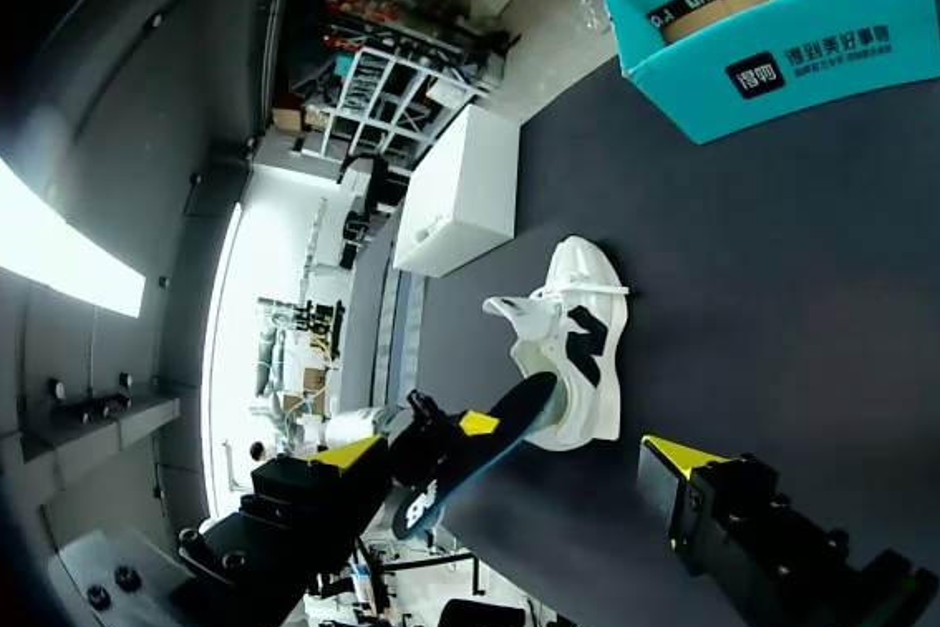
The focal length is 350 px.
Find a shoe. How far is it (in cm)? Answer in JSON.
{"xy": [569, 325], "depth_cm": 40.9}
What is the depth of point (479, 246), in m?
0.737
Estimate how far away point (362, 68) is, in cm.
259.3
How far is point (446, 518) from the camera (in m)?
0.752
